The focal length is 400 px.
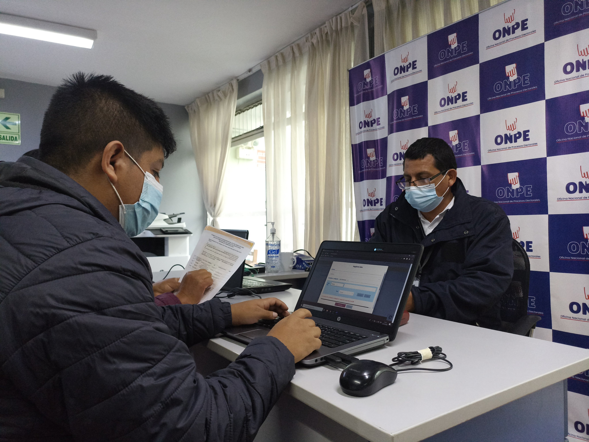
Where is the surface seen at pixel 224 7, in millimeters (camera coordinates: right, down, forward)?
(-600, -1818, 3402)

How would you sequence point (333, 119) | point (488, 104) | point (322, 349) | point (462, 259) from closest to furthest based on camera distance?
point (322, 349)
point (462, 259)
point (488, 104)
point (333, 119)

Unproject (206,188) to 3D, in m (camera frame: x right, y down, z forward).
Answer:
(-1.29, -0.49, 5.91)

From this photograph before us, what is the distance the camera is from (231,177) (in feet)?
19.1

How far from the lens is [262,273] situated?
108 inches

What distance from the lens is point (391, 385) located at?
28.7 inches

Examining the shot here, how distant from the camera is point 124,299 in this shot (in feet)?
2.01

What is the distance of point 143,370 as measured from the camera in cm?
59

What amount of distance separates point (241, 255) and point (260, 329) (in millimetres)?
416

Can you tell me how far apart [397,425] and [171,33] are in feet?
13.4

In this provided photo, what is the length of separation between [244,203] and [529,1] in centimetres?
423

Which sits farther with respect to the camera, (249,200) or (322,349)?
(249,200)

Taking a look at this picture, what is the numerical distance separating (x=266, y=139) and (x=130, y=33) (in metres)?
1.69

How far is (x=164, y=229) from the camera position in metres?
4.50

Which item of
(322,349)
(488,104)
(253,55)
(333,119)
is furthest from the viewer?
(253,55)

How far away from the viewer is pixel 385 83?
114 inches

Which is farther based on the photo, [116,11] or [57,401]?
[116,11]

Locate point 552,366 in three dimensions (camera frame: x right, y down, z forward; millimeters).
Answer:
(527, 298, 815)

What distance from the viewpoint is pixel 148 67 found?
470cm

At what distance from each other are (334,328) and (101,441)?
594 mm

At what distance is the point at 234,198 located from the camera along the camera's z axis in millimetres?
5809

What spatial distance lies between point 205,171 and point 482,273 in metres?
4.88

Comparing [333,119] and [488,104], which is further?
[333,119]
